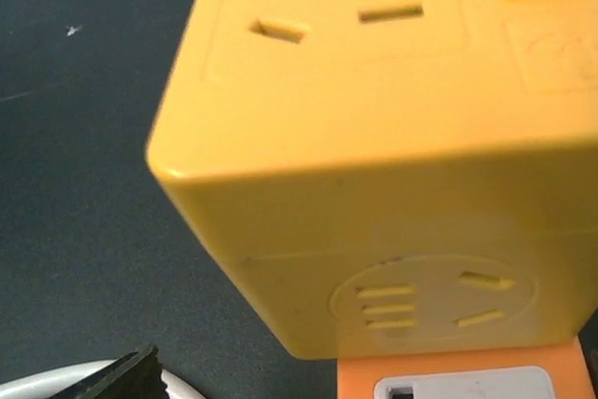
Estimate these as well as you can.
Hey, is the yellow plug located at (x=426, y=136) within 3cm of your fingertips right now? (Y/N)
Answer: N
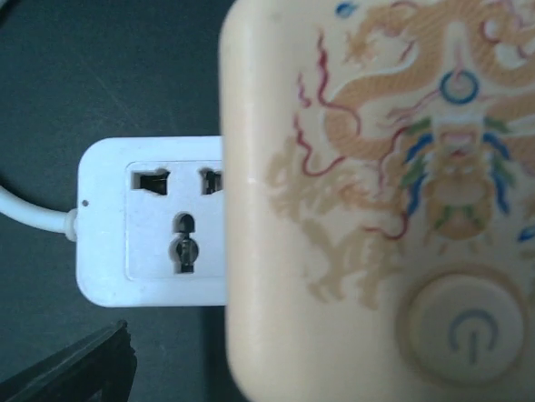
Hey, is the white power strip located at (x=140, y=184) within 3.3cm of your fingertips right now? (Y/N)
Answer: N
